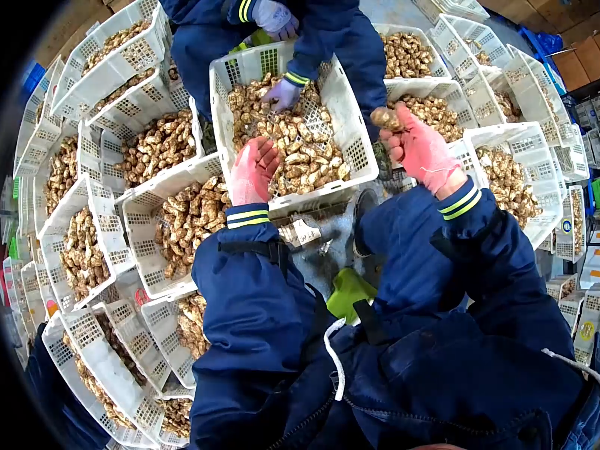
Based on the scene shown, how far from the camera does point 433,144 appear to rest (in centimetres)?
26.0

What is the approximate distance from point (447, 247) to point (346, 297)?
0.417 metres

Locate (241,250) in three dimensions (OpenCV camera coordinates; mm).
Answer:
(-84, 35, 317)

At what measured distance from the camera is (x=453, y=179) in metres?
0.258

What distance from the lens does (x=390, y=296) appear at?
0.440 m

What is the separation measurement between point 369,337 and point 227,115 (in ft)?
2.093

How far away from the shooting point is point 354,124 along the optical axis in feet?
1.789

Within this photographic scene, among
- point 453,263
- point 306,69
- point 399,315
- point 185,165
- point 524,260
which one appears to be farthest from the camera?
point 185,165

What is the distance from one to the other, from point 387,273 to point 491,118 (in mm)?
796

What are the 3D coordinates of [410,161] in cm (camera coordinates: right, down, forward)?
(16.4, -9.7, 31.0)

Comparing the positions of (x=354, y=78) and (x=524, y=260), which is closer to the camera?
(x=524, y=260)

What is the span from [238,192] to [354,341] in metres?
0.325

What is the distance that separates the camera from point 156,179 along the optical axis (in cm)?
64.2

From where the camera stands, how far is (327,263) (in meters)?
0.836

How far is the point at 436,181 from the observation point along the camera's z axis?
0.886 feet

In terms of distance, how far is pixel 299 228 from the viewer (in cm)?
82.5

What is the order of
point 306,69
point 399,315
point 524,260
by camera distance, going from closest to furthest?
point 524,260 → point 399,315 → point 306,69

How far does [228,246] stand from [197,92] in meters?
0.586

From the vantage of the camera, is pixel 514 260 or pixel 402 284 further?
pixel 402 284

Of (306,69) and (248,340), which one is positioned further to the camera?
(306,69)

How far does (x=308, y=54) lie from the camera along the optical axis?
0.470 m

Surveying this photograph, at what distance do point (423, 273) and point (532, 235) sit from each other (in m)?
0.436

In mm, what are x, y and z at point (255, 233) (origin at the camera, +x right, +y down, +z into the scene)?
(-63, 12, 320)
